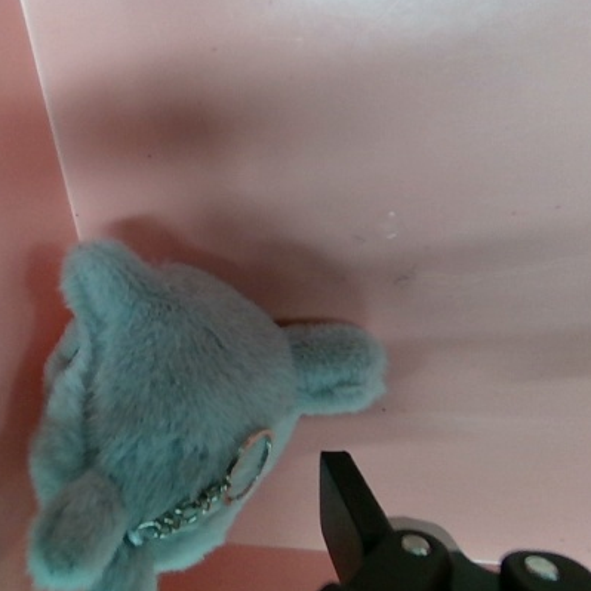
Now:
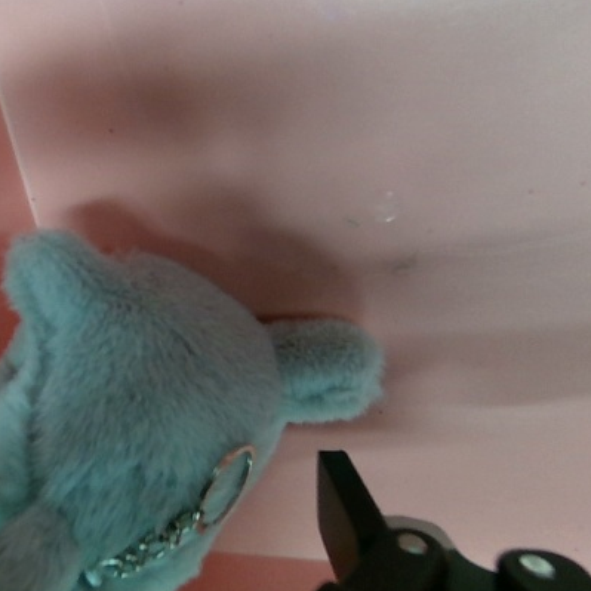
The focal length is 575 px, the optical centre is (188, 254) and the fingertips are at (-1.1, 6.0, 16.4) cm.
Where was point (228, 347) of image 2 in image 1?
[252, 344]
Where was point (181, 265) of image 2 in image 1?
[209, 274]
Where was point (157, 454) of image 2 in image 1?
[193, 431]
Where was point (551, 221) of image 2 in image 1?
[533, 240]
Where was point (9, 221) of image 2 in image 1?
[57, 233]
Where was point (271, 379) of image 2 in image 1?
[288, 374]
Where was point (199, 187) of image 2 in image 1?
[224, 206]
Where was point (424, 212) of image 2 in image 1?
[422, 230]
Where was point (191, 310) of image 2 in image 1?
[220, 311]
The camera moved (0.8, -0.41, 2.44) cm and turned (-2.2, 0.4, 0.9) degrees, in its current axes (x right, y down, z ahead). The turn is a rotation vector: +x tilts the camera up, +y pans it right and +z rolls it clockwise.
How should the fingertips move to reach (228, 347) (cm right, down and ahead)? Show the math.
Match in image 1: (252, 344)
Lens distortion: small
Corrected for the turn = (252, 344) rotated by (2.2, -0.4, -0.9) degrees = (249, 320)
Shift in y = 320 - 347 = -27 px
Pixels from centre = 320 - 254 = 66 px
Depth = (focal length * move down - pixels from centre * move ahead) / shift = (575 * (-0.41) - 66 * 2.44) / (-27) = (-235.75 - 161.04) / (-27) = -396.79 / (-27) = 14.7 cm
Right of the camera = (x - centre x) * depth / focal length = (228 - 188) * 14.7 / 575 = 1.0 cm
Down from the camera = (y - centre y) * depth / focal length = (347 - 254) * 14.7 / 575 = 2.4 cm
From the fingertips = (right, down, depth) - fingertips = (1.0, 2.4, 14.7) - (-1.1, 6.0, 16.4) = (2.1, -3.6, -1.7) cm
Between the fingers? no
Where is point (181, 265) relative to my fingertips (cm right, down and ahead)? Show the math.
Match in image 1: (209, 274)
Lens distortion: small
Corrected for the turn = (209, 274) rotated by (2.2, -0.4, -0.9) degrees = (205, 252)
Shift in x = 205 - 181 = 24 px
Pixels from centre = 205 - 188 = 17 px
Depth = (focal length * move right - pixels from centre * move ahead) / shift = (575 * 0.8 - 17 * 2.44) / 24 = (460 - 41.48) / 24 = 418.52 / 24 = 17.4 cm
Right of the camera = (x - centre x) * depth / focal length = (181 - 188) * 17.4 / 575 = -0.2 cm
Down from the camera = (y - centre y) * depth / focal length = (265 - 254) * 17.4 / 575 = 0.3 cm
From the fingertips = (right, down, depth) - fingertips = (-0.2, 0.3, 17.4) - (-1.1, 6.0, 16.4) = (0.9, -5.7, 1.0) cm
Between the fingers? no
